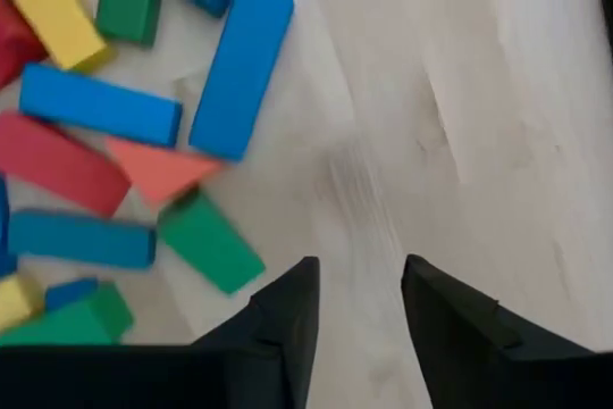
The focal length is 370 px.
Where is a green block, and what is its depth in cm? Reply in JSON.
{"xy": [196, 232], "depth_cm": 19.7}
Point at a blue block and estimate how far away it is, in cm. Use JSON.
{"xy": [70, 98], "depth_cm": 18.5}
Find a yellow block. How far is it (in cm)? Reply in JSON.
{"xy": [81, 51], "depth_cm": 18.2}
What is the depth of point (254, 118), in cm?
19.7
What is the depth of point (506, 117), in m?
0.22
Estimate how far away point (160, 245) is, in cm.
21.5
